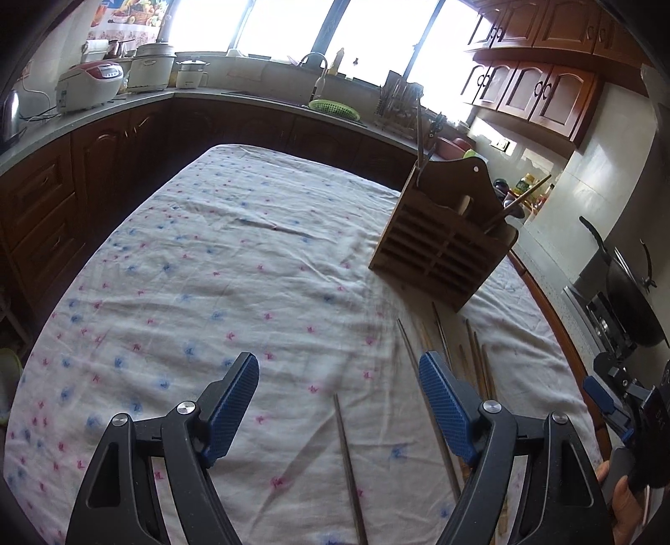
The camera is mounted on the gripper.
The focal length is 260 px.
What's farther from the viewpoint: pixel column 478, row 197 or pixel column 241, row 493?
Pixel column 478, row 197, by depth.
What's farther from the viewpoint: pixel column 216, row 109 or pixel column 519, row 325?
Pixel column 216, row 109, by depth.
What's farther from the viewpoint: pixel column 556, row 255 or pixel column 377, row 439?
Pixel column 556, row 255, by depth.
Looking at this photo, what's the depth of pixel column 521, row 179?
It's 1054 mm away.
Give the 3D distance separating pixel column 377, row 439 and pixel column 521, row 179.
Around 1486 mm.
